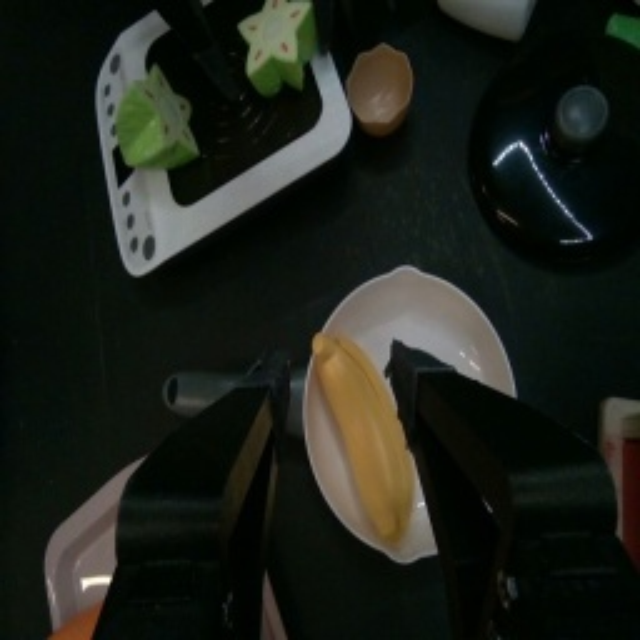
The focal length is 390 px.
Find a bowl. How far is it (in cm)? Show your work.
Pixel: (381, 78)
Endpoints: (348, 90), (411, 90)
Size in pixels = 411 - 348 = 63 px
Actual size ~ 4.3 cm
Distance = focal length * actual size / size in pixels = 390 * 4.3 / 63 = 26.6 cm
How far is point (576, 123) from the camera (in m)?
0.227
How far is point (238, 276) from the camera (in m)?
0.294
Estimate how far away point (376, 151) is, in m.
0.291
